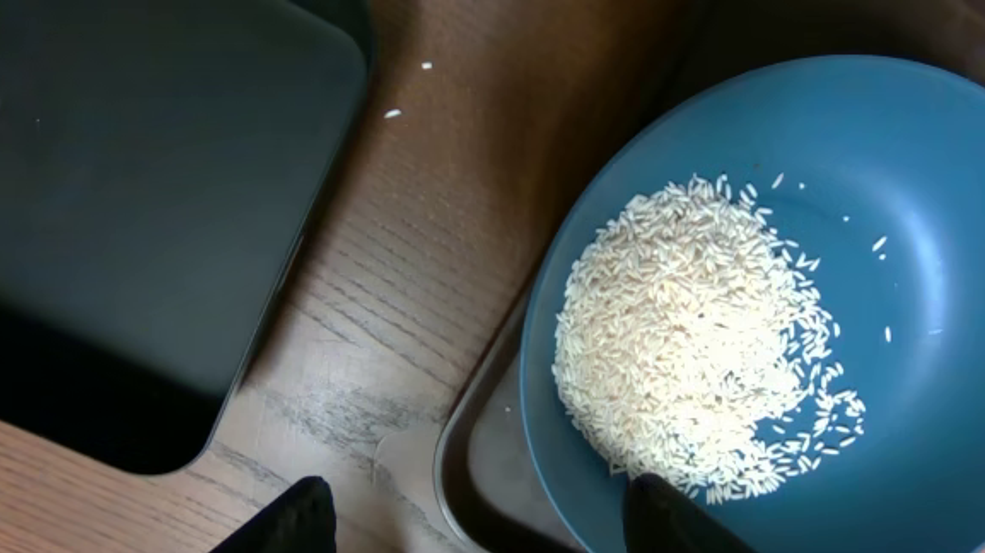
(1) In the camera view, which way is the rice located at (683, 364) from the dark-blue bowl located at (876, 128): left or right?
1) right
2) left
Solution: 2)
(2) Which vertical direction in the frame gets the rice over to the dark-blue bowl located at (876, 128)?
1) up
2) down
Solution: 1)
